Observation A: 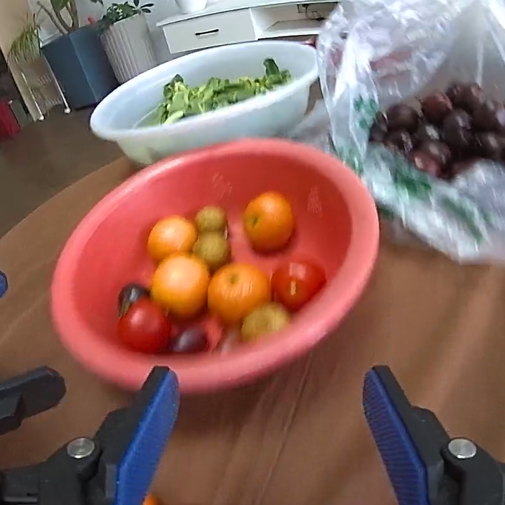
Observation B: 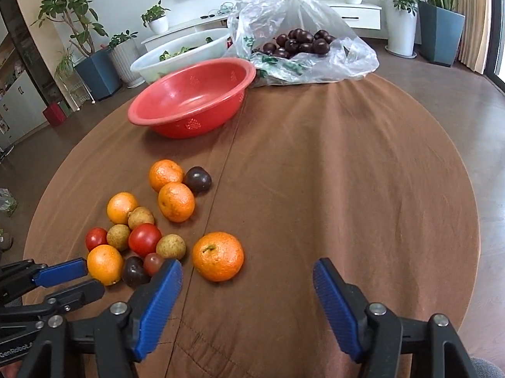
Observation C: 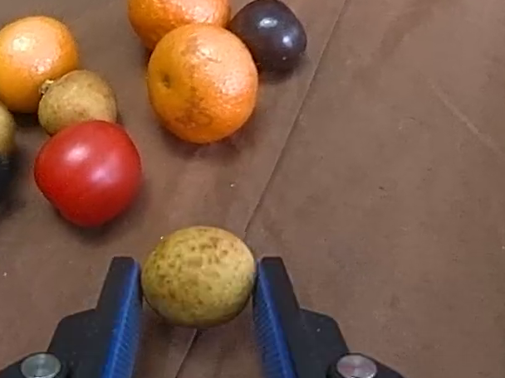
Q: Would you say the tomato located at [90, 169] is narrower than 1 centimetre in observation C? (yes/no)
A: No.
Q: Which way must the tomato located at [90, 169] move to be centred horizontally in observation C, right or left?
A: right
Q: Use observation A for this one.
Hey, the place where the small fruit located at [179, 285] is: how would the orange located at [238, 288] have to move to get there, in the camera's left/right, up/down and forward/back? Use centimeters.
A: left by 3.6, up by 0.1 and forward by 0.7
